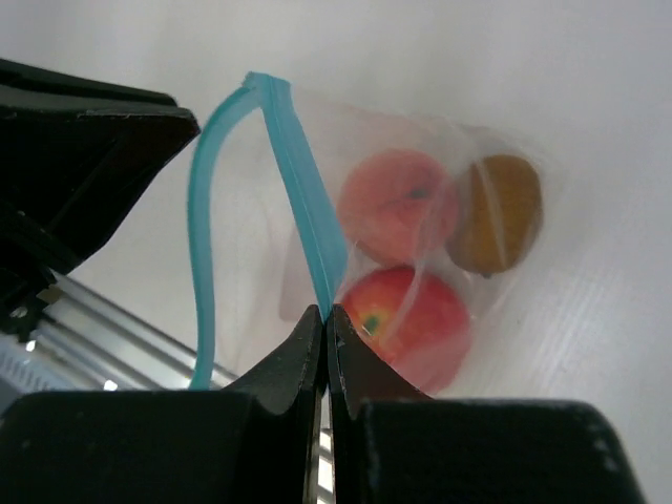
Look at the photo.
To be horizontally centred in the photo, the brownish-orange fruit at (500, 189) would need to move left.
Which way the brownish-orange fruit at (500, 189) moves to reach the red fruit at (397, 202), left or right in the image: left.
